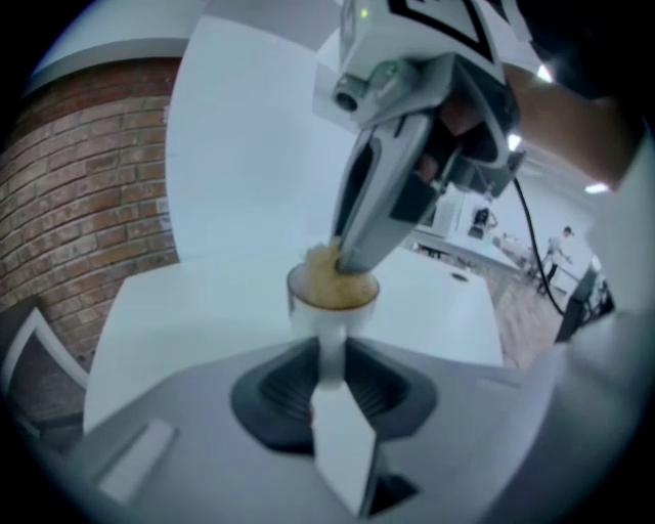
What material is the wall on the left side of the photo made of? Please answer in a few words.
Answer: Reddish-brown brick
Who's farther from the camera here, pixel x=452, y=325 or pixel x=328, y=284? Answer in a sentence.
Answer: Comparing pixel x=452, y=325 with pixel x=328, y=284, the object at greater depth is pixel x=452, y=325.
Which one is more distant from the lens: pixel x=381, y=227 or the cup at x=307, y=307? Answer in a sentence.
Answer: Looking at pixel x=381, y=227 and the cup at x=307, y=307, the one further back is the cup at x=307, y=307.
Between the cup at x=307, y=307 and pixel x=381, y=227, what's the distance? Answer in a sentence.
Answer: Going straight from the cup at x=307, y=307 to pixel x=381, y=227 covers 7.3 cm.
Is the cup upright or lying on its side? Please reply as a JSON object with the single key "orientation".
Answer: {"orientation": "upright"}
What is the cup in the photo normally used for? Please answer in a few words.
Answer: Holding drinks
